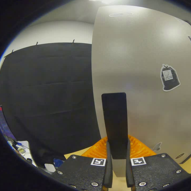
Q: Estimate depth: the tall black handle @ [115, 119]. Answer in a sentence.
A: It's about 4.1 inches away.
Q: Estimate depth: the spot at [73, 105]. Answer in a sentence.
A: Its depth is about 34.4 inches.
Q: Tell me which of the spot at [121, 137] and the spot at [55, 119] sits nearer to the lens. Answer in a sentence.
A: The nearer one is the spot at [121, 137].
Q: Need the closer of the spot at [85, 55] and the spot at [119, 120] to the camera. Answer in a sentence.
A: That would be the spot at [119, 120].
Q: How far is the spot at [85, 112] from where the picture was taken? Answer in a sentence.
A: It's about 36.4 inches away.
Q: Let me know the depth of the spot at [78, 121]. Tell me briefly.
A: Maybe 34.8 inches.
